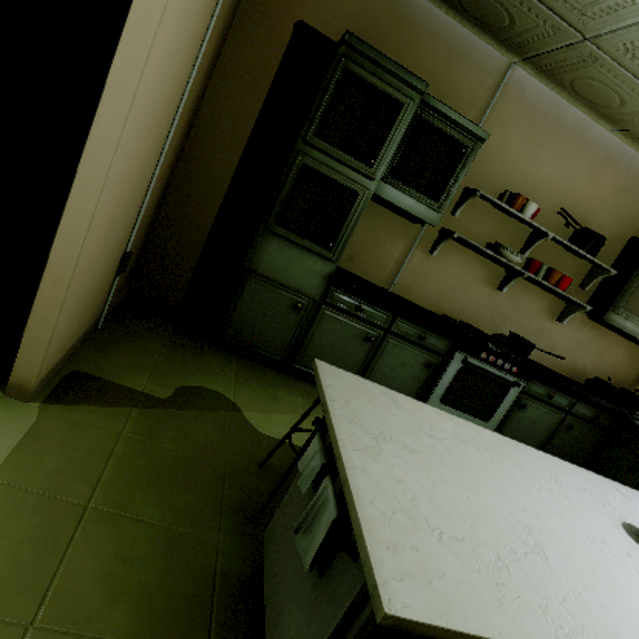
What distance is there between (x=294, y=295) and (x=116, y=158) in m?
1.80

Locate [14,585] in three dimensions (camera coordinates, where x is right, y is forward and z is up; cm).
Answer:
(-88, 143, -77)

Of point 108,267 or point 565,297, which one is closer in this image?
point 108,267

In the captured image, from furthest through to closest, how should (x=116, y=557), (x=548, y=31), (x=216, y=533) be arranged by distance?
(x=548, y=31), (x=216, y=533), (x=116, y=557)

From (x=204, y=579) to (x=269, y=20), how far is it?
3.45 m

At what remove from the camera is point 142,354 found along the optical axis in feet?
10.1

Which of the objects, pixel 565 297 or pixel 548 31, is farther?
pixel 565 297

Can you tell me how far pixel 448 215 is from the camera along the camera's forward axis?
4.08m

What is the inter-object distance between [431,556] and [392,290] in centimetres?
329

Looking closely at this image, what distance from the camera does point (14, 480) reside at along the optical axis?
1775mm

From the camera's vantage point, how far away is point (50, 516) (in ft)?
5.57

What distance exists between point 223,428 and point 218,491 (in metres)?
0.54

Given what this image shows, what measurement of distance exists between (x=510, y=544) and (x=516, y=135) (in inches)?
139

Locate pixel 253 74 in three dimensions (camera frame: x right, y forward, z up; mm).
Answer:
(-446, 3613, 1695)

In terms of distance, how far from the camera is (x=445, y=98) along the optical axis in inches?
149

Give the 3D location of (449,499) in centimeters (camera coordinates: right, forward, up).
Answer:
(37, 134, -51)

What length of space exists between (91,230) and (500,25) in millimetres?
2931

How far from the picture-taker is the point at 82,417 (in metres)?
2.26

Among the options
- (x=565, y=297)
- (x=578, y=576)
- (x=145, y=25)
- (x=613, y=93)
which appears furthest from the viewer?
(x=565, y=297)

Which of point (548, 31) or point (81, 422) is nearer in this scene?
point (81, 422)

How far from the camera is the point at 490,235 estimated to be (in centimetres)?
417

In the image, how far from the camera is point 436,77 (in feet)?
12.3

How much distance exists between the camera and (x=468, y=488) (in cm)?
146
